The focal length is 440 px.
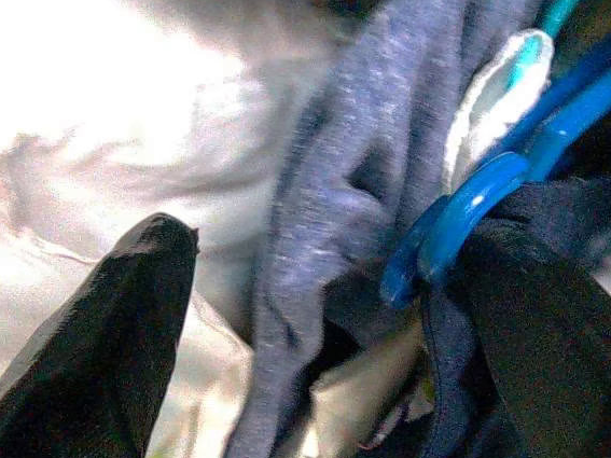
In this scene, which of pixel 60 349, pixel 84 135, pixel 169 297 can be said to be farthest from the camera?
pixel 84 135

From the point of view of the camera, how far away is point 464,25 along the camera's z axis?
9.4cm

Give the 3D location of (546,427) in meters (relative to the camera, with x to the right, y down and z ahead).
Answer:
(0.039, 0.032, 0.073)

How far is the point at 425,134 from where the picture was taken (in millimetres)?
99

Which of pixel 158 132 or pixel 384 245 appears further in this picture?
pixel 158 132

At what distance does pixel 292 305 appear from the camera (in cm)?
10.0

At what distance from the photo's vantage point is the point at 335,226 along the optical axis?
0.094 metres

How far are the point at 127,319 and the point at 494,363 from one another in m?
0.068

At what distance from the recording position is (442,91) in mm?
94

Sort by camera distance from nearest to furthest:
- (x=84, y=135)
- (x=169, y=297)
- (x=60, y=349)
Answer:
(x=60, y=349), (x=169, y=297), (x=84, y=135)

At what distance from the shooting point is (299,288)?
9.7 cm

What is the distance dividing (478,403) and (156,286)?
0.079 meters

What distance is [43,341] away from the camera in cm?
5.9

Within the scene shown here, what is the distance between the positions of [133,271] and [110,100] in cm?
14.1

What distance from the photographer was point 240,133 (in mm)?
230

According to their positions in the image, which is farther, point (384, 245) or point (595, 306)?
point (384, 245)

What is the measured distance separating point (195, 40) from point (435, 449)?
0.185 m

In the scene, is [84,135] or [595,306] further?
[84,135]

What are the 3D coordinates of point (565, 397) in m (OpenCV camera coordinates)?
(0.040, 0.026, 0.068)

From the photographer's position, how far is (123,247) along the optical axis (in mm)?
80

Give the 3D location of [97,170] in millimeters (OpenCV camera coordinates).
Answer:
(-92, -26, 189)
